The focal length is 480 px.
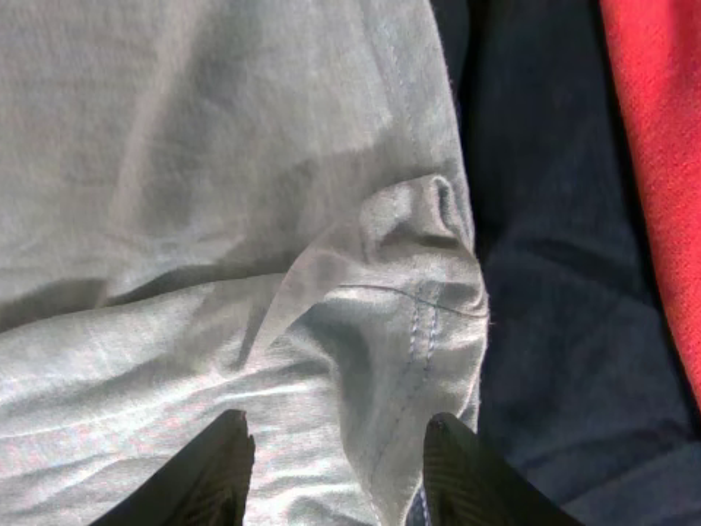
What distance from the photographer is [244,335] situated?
149mm

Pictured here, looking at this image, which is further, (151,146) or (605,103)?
(151,146)

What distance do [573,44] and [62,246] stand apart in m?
0.168

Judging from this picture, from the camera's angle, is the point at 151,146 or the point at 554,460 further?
the point at 151,146

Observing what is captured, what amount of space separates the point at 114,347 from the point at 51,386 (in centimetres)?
2.9

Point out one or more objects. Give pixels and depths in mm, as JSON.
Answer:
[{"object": "navy cloth", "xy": [545, 263], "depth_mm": 122}]

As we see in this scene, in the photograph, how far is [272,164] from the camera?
0.153 meters

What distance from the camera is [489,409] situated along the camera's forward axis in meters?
0.123

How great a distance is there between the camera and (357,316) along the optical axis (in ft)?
0.444

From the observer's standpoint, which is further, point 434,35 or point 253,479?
point 253,479

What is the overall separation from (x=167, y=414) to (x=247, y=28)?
0.426 feet

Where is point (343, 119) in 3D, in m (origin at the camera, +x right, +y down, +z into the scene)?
(-0.002, -0.046, 0.150)

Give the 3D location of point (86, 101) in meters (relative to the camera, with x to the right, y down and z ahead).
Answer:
(-0.089, -0.054, 0.156)

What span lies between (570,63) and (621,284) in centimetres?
5.6

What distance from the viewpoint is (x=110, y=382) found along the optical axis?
159 millimetres

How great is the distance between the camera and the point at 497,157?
122 millimetres

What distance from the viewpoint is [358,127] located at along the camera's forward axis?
0.150 metres

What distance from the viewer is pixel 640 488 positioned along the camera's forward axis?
12.7 cm
